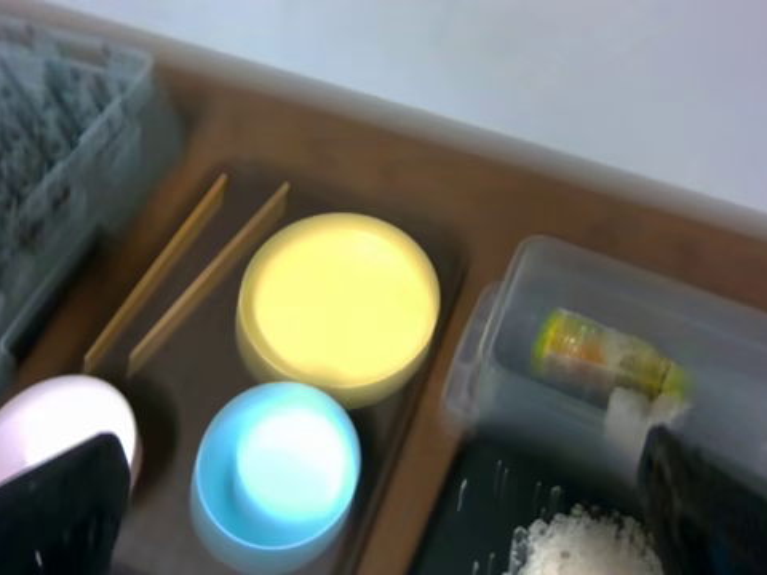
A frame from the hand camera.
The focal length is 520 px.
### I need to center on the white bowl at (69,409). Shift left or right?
left

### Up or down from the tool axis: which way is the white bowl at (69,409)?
down

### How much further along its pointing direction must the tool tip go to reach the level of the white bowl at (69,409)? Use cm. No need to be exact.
27

